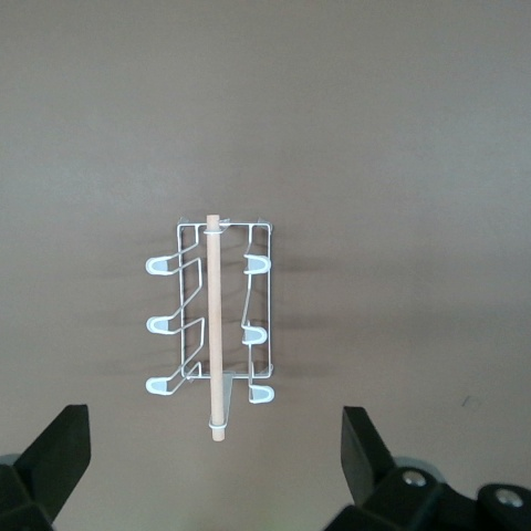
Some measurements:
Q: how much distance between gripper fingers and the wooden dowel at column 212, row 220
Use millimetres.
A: 301
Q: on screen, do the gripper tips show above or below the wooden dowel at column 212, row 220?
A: below
